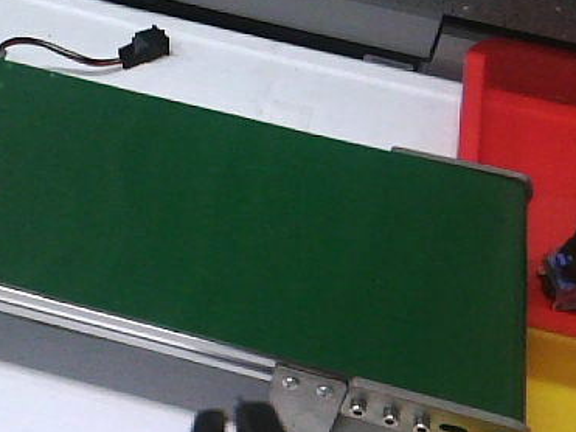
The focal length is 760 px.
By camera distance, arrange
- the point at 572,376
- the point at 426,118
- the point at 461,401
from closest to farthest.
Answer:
the point at 461,401 < the point at 572,376 < the point at 426,118

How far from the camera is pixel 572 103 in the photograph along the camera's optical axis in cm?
59.0

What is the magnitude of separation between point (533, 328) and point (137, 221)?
0.216 meters

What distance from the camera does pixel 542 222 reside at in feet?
1.673

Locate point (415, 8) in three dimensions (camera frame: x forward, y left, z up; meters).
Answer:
(0.558, -0.088, 0.145)

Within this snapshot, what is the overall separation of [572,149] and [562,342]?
19.2 cm

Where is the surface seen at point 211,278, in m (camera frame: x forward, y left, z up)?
(0.359, 0.036, -0.030)

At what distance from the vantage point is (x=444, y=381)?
0.342m

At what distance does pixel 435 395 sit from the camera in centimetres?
33.6

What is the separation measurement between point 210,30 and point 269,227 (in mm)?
270

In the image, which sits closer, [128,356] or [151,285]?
[151,285]

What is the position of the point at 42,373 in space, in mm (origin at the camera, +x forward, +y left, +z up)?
(390, 129, -83)

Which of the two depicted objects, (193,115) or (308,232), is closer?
(308,232)

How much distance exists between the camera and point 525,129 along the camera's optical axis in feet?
1.874

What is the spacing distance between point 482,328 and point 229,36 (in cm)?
33.4

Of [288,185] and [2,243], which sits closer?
[2,243]

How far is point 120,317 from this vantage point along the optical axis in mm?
338

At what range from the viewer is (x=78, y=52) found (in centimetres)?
56.8

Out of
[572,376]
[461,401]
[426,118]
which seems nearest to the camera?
[461,401]

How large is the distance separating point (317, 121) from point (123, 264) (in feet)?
0.772

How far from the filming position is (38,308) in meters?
0.340

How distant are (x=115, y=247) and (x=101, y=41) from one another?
268 mm

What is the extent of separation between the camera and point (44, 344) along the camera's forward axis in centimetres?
40.1
